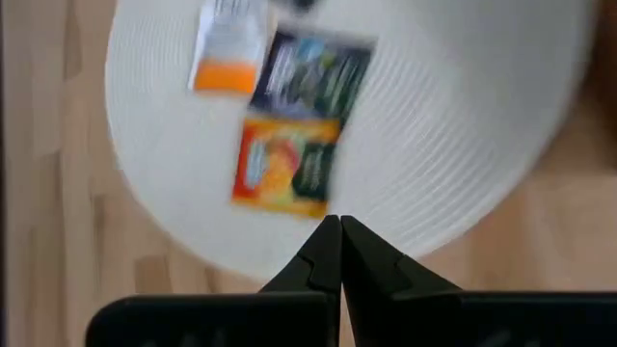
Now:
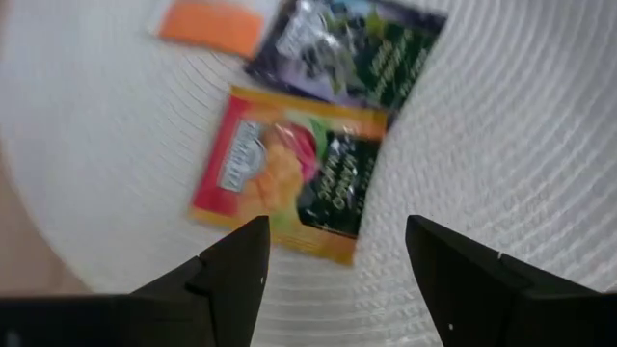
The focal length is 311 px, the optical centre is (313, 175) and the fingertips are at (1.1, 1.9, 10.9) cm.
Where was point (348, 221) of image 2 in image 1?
[319, 194]
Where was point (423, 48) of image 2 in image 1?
[359, 73]
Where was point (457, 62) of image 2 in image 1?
[383, 77]
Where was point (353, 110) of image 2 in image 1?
[318, 122]
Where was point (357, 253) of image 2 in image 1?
[327, 212]
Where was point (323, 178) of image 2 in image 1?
[304, 169]
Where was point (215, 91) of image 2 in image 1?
[235, 122]
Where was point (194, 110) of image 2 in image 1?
[224, 136]
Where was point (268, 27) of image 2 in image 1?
[260, 75]
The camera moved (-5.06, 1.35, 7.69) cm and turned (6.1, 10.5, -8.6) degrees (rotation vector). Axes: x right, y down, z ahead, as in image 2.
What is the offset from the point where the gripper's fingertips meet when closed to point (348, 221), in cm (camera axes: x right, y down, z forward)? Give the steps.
Same point in image 1: (319, 194)
Lens distortion: small
With the camera's turn undone = (319, 194) rotated by (-6.1, -10.5, 8.6) degrees = (256, 224)
Shift in x = 256 - 348 = -92 px
Pixels from centre = 256 - 313 = -57 px
Depth = (focal length × move right - pixels from centre × move ahead) / shift = (311 × (-5.06) - (-57) × 7.69) / (-92) = (-1573.66 - (-438.33)) / (-92) = -1135.33 / (-92) = 12.3 cm
Right of the camera = (x - centre x) × depth / focal length = (348 - 313) × 12.3 / 311 = 1.4 cm
Down from the camera = (y - centre y) × depth / focal length = (221 - 175) × 12.3 / 311 = 1.8 cm
Offset = (right, down, depth) - fingertips = (1.4, 1.8, 12.3) - (1.1, 1.9, 10.9) = (0.3, -0.1, 1.4) cm
Would the fingertips close on that exact spot? maybe
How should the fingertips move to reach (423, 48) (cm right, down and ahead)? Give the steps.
Same point in image 1: (359, 73)
Lens distortion: small
With the camera's turn undone = (359, 73) rotated by (-6.1, -10.5, 8.6) degrees = (313, 113)
Shift in x = 313 - 423 = -110 px
Pixels from centre = 313 - 313 = 0 px
Depth = (focal length × move right - pixels from centre × move ahead) / shift = (311 × (-5.06) - 0 × 7.69) / (-110) = (-1573.66 - 0) / (-110) = -1573.66 / (-110) = 14.3 cm
Right of the camera = (x - centre x) × depth / focal length = (423 - 313) × 14.3 / 311 = 5.1 cm
Down from the camera = (y - centre y) × depth / focal length = (48 - 175) × 14.3 / 311 = -5.8 cm
Offset = (right, down, depth) - fingertips = (5.1, -5.8, 14.3) - (1.1, 1.9, 10.9) = (4.0, -7.7, 3.4) cm
Would the fingertips close on that exact spot? no
